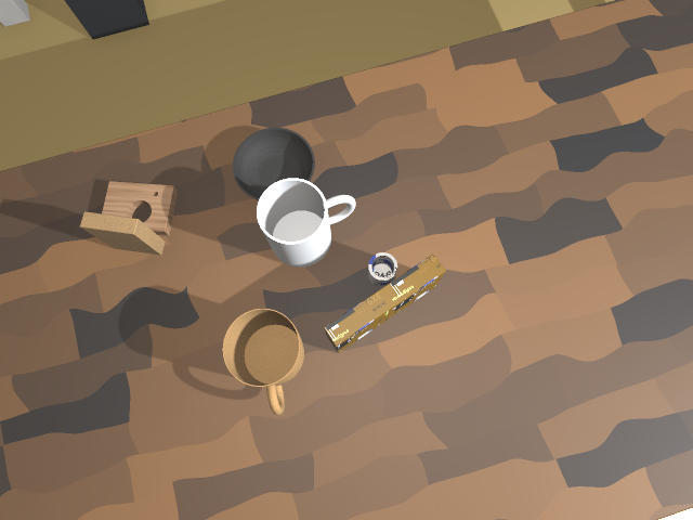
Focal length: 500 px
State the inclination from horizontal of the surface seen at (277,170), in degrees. 0°
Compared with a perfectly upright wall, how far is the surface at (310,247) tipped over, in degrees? 0°
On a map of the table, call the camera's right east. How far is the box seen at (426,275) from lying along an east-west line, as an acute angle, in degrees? 34°
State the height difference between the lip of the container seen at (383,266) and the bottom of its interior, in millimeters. 34 mm
